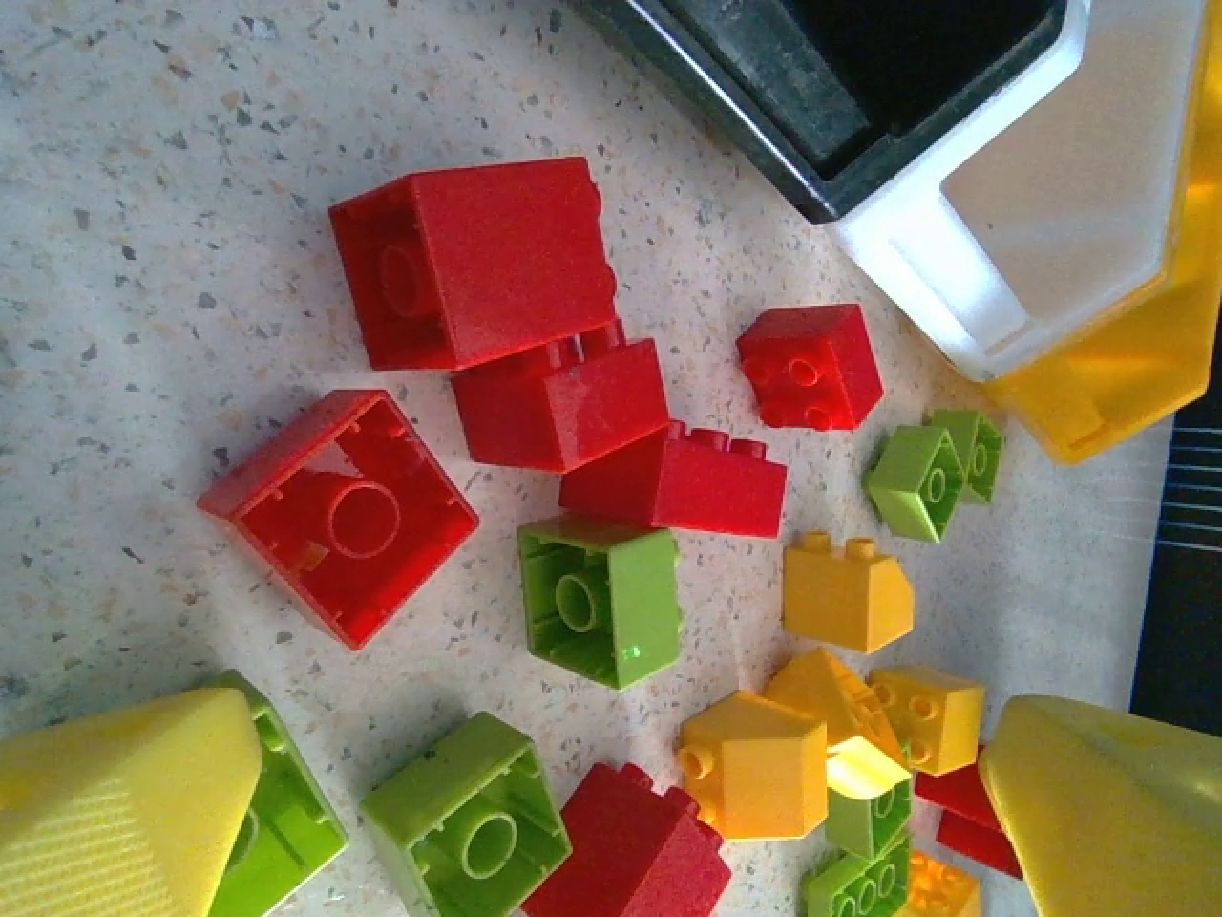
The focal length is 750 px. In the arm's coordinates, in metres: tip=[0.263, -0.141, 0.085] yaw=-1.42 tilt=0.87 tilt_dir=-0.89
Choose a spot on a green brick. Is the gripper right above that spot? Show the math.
Green brick: pixel (600, 587)
Where the gripper would land: (351, 609)
Gap right in the picture ≈ 0.045 m
Gap up in the picture ≈ 0.000 m
Picture right, in the arm's axes = (cos(yaw), sin(yaw)) = (cos(-1.42), sin(-1.42)) = (0.150, -0.989)
Picture up, in the arm's axes = (-sin(yaw), cos(yaw)) = (0.989, 0.150)
Move = gap right · picture right + gap up · picture up = 0.045 · (0.150, -0.989) + 0.000 · (0.989, 0.150) = (0.007, -0.045) m
Target = tip + move = (0.263, -0.141) + (0.007, -0.045) = (0.270, -0.186) m
Length of the move = √(0.007² + (-0.045)²) = 0.046 m
Lined up (within 0.02 m)? 0.046 ≥ 0.02, so no
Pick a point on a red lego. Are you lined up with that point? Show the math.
Red lego: pixel (346, 505)
Where the gripper would land: (351, 609)
Gap right in the picture ≈ -0.010 m
Gap up in the picture ≈ 0.024 m
Picture right, in the arm's axes = (cos(yaw), sin(yaw)) = (cos(-1.42), sin(-1.42)) = (0.150, -0.989)
Picture up, in the arm's axes = (-sin(yaw), cos(yaw)) = (0.989, 0.150)
Move = gap right · picture right + gap up · picture up = -0.010 · (0.150, -0.989) + 0.024 · (0.989, 0.150) = (0.022, 0.013) m
Target = tip + move = (0.263, -0.141) + (0.022, 0.013) = (0.285, -0.128) m
Length of the move = √(0.022² + 0.013²) = 0.026 m
Lined up (within 0.02 m)? 0.026 ≥ 0.02, so no
